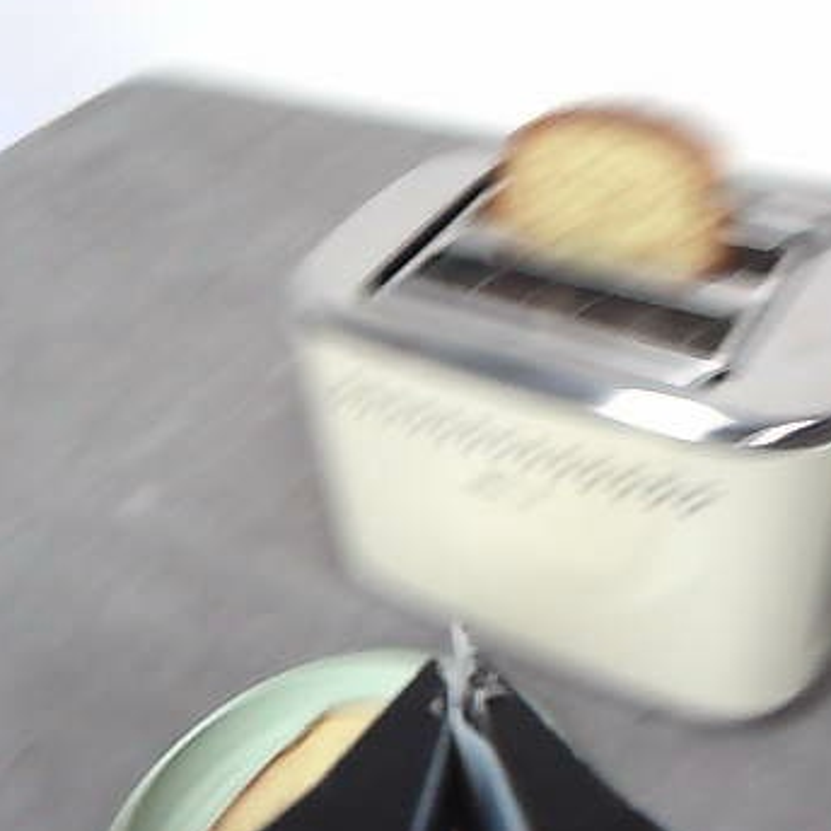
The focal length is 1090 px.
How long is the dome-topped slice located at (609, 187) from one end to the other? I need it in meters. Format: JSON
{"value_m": 0.104}

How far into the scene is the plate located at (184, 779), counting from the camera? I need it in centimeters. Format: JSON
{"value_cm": 47.7}

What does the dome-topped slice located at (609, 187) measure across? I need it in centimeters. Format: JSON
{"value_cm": 6.7}

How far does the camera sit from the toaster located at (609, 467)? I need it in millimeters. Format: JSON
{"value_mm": 403}

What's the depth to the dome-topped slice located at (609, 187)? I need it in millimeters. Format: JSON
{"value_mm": 452}

